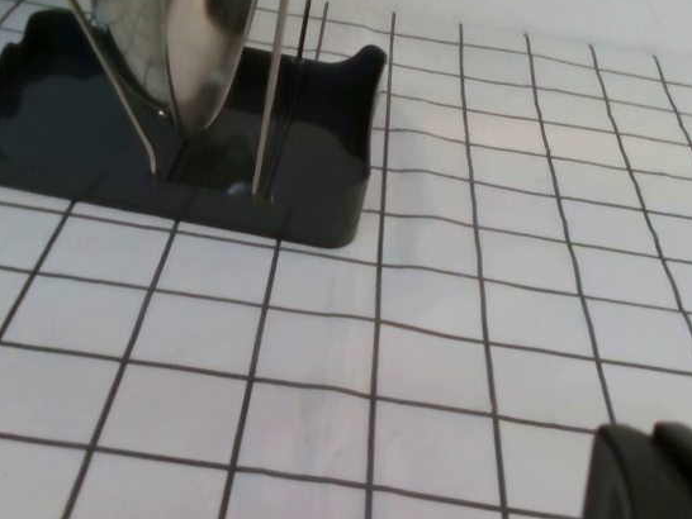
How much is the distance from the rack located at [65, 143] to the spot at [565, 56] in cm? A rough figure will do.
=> 34 cm
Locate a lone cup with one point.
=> I can't spot any lone cup.
